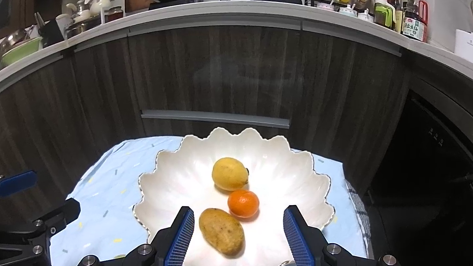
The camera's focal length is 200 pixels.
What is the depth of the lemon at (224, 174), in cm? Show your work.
Physical span ≈ 5.9 cm
Endpoints: (211, 174), (248, 174)
Span in pixels = 248 − 211 = 37 px
Distance = focal length × physical span / span in pixels = 200 × 5.9 / 37 = 31.9 cm
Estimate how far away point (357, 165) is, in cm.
73.2
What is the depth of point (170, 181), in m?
0.329
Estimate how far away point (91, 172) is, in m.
0.357
